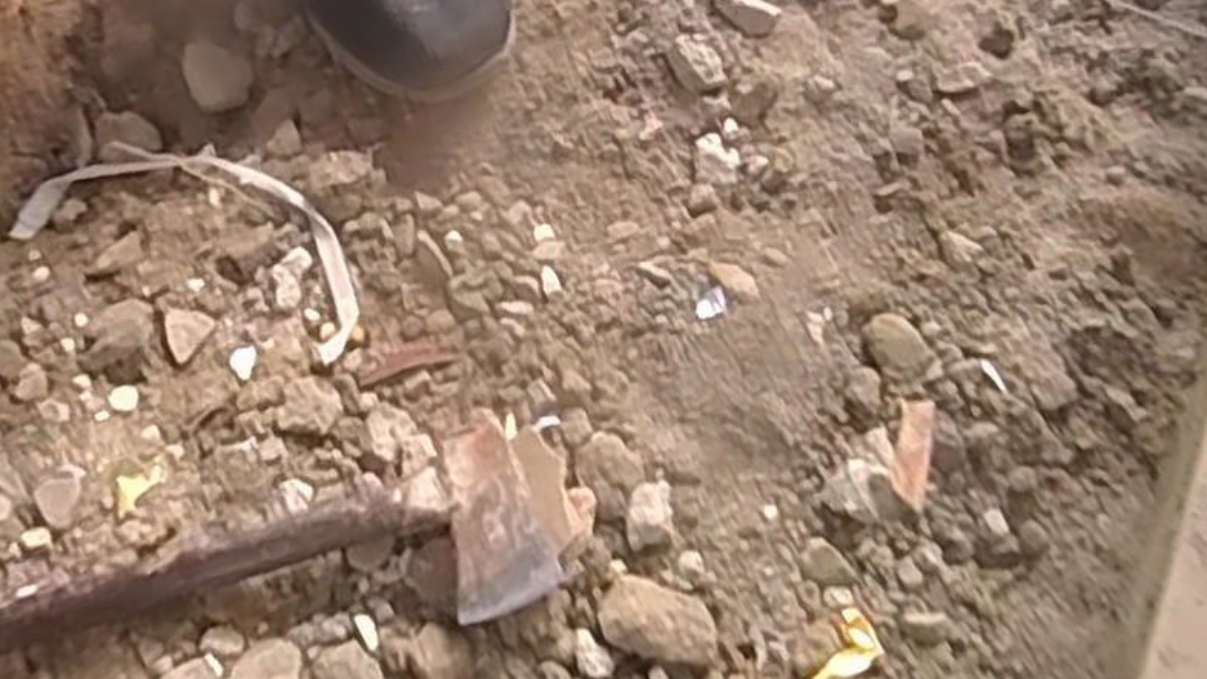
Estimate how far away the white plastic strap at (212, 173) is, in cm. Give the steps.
Edge pixels: (27, 198), (357, 332)
Physical span ~ 18.3 cm
Span in pixels = sqrt((357 - 27)**2 + (332 - 198)**2) = 356 px
Focal length ~ 1080 px
Depth = focal length * physical span / span in pixels = 1080 * 18.3 / 356 = 55.5 cm
